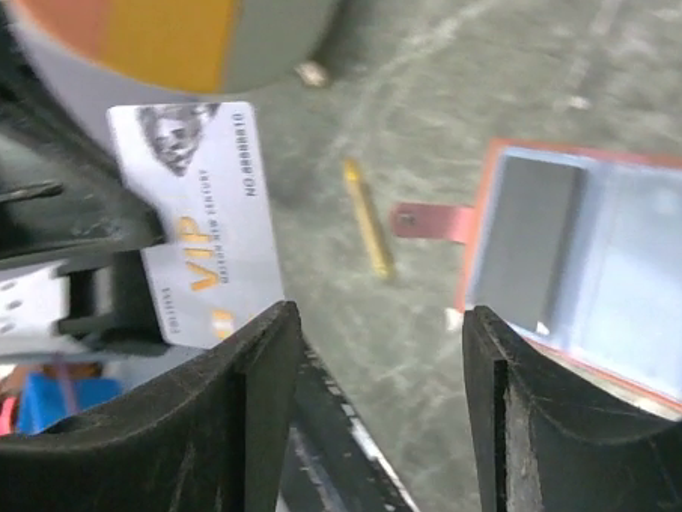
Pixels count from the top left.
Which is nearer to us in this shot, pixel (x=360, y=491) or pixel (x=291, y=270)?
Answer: Pixel (x=360, y=491)
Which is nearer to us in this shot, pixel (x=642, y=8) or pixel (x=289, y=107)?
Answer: Pixel (x=642, y=8)
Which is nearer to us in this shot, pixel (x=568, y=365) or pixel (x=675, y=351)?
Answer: Pixel (x=675, y=351)
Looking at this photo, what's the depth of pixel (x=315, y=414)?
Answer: 468 mm
